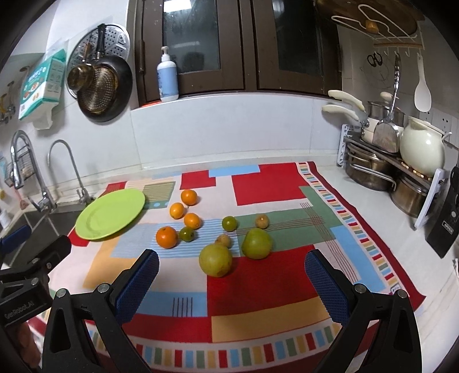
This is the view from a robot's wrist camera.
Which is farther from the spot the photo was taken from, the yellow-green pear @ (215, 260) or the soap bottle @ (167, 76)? the soap bottle
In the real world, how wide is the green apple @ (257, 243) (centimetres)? 5 centimetres
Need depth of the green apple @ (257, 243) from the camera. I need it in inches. 10 inches
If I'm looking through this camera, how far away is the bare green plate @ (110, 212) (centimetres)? 39 centimetres
